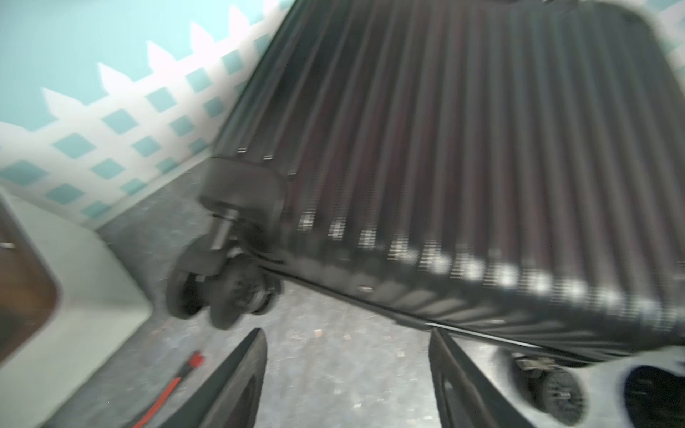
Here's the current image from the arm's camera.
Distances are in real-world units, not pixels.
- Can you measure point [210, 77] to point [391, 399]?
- Approx. 51.2 cm
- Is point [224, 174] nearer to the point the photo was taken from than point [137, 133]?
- Yes
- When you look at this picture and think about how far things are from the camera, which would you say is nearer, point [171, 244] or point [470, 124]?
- Point [470, 124]
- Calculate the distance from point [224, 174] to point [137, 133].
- Approx. 30.6 cm
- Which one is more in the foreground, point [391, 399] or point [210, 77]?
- Point [391, 399]
